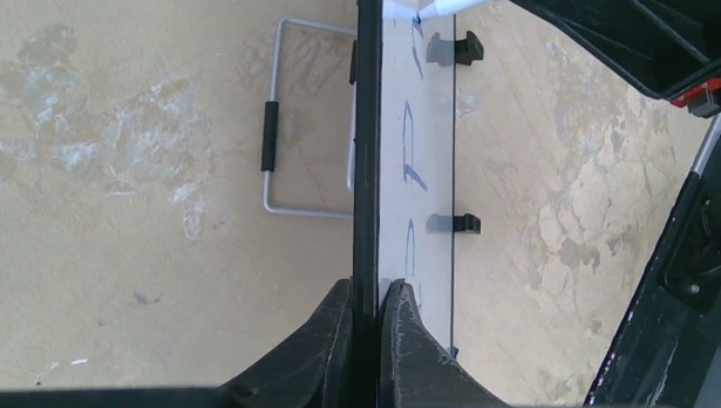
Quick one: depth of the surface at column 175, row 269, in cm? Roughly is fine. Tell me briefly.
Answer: About 36 centimeters.
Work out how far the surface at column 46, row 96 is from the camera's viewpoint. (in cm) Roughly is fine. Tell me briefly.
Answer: Close to 35 centimeters.
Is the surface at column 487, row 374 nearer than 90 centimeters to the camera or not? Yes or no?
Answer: yes
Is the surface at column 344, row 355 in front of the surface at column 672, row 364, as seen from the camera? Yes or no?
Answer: yes
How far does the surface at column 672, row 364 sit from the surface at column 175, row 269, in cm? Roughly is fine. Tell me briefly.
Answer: roughly 46 centimeters
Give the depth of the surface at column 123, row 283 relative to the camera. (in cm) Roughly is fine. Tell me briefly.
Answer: It's about 35 centimeters away.
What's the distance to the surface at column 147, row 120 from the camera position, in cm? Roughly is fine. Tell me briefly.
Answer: It's roughly 37 centimeters from the lens.
